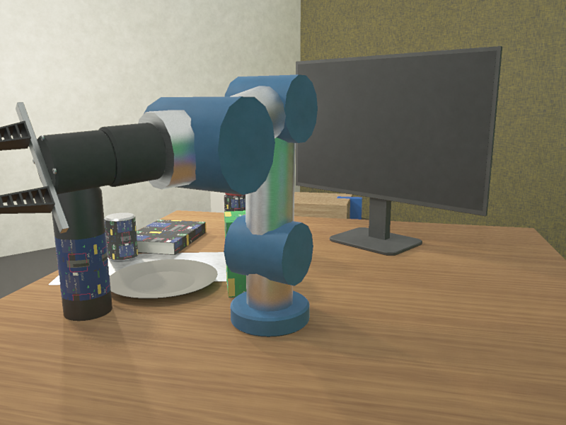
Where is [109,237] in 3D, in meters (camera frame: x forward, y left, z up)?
(1.219, 0.431, -0.062)

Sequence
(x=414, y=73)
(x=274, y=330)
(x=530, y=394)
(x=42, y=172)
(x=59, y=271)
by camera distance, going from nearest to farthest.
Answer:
1. (x=42, y=172)
2. (x=530, y=394)
3. (x=274, y=330)
4. (x=59, y=271)
5. (x=414, y=73)

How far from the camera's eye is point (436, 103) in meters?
1.186

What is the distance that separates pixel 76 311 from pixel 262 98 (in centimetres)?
53.0

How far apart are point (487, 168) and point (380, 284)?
0.366 meters

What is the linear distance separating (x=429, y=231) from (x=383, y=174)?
0.290 meters

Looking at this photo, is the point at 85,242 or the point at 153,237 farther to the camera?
the point at 153,237

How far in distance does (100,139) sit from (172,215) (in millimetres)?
1260

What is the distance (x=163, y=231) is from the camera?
1385 millimetres

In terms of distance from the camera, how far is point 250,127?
54.9 cm

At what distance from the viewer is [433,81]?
1183mm

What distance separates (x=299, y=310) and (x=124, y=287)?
406 mm

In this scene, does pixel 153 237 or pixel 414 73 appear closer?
pixel 414 73

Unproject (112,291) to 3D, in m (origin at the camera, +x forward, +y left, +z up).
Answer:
(0.996, 0.345, -0.160)

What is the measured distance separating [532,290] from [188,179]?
827 millimetres

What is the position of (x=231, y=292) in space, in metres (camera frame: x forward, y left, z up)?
(1.003, 0.105, -0.162)

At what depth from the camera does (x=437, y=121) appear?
119.2cm

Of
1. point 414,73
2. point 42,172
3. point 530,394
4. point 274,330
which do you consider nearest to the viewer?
point 42,172

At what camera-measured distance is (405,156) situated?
126.9 centimetres

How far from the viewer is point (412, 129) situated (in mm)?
1242

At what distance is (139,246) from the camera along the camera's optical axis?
51.14 inches

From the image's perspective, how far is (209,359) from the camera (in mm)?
769

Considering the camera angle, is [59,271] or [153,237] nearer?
[59,271]
